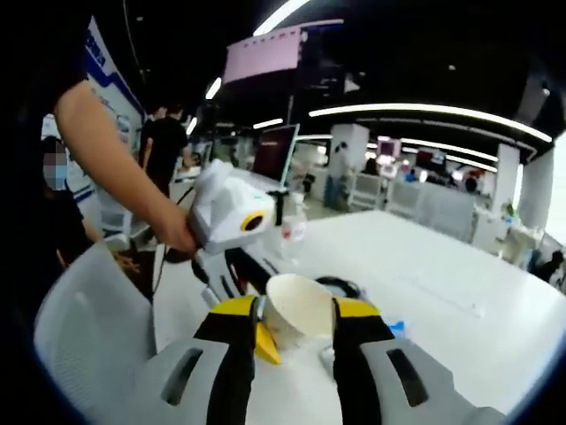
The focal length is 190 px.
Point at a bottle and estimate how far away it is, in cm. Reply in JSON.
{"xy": [294, 227], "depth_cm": 46.2}
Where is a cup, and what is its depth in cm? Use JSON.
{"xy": [297, 310], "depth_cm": 14.3}
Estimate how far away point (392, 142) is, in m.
2.922
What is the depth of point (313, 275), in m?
0.435
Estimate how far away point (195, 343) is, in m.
0.057
